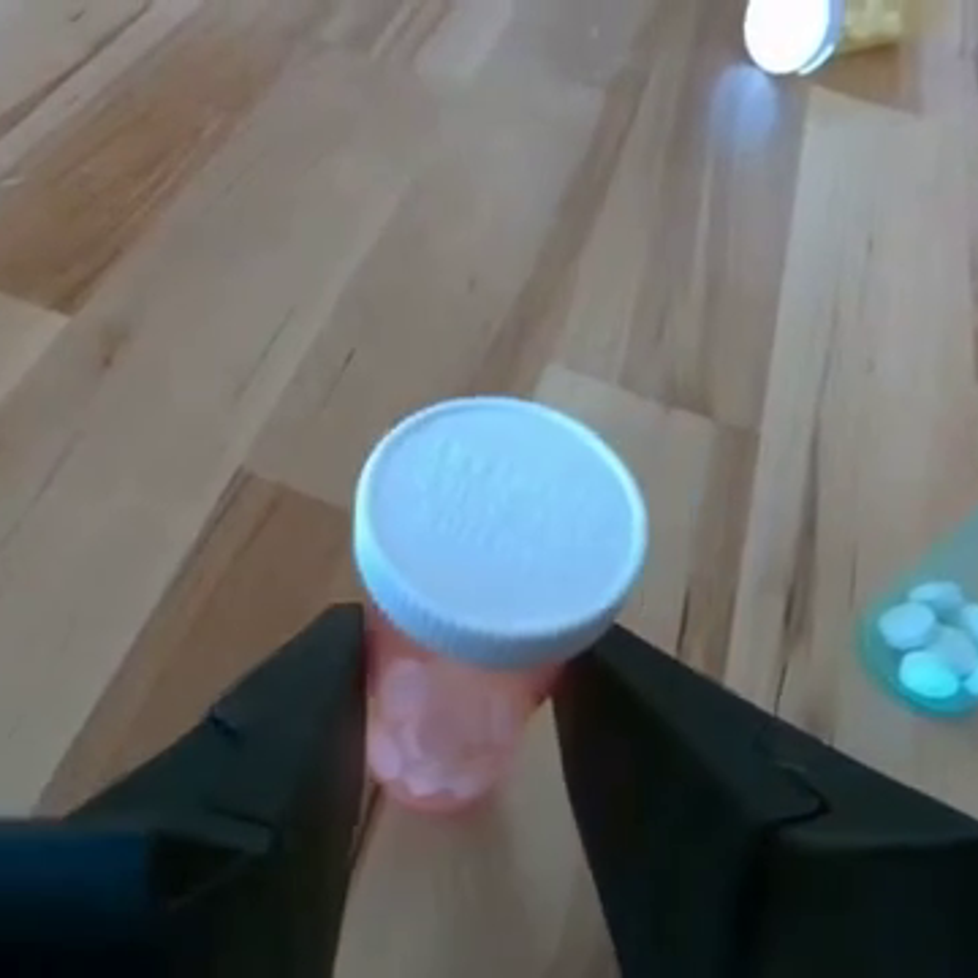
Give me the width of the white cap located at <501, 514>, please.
2.6 cm

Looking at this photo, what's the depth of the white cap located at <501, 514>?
7.9 cm

